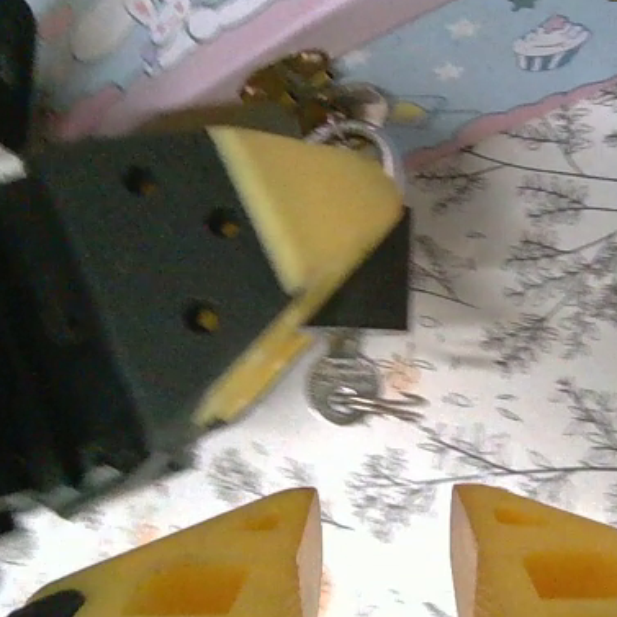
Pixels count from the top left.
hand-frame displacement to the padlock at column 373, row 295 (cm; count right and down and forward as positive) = -0.2, -0.9, 5.4
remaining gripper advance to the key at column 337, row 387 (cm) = 9.2
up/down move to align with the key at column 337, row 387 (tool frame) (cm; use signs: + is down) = 4.1
